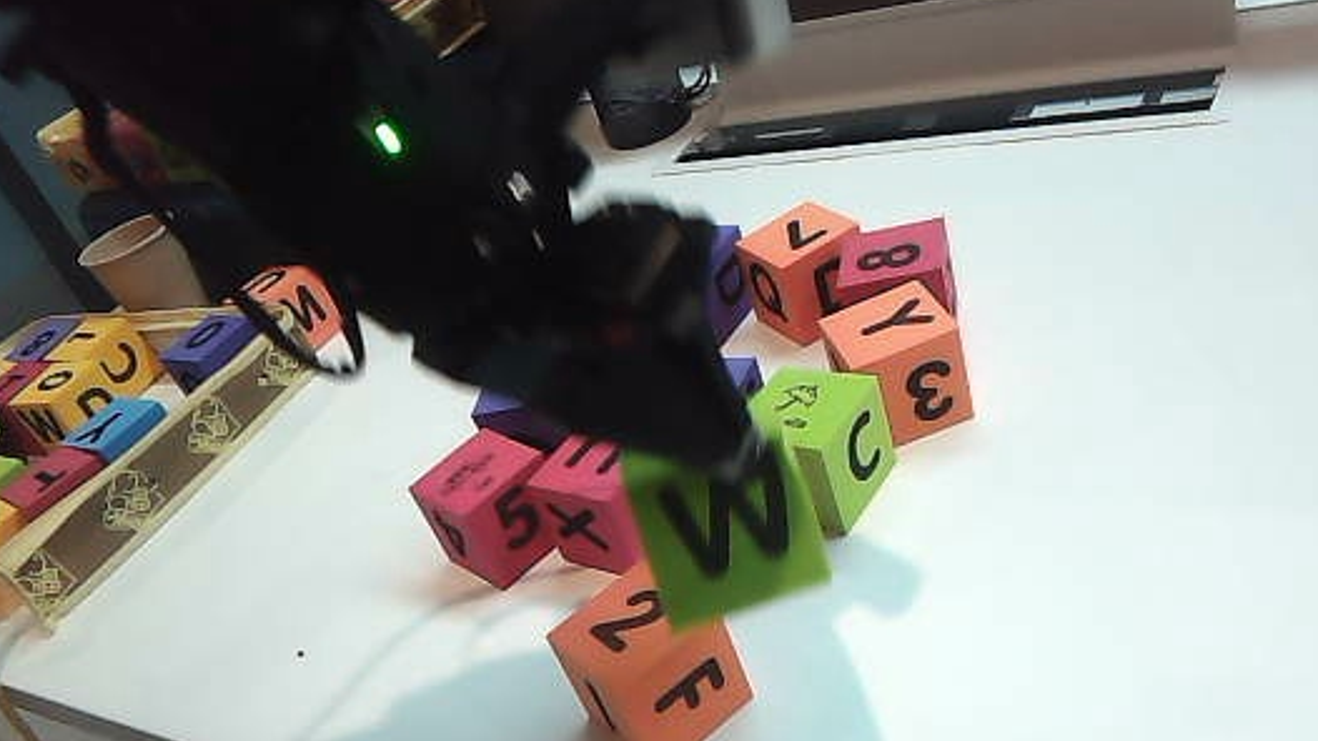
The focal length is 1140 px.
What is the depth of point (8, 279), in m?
2.828
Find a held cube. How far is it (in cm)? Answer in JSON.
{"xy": [727, 536], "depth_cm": 33.8}
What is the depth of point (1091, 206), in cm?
62.9
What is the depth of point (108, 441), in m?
0.712
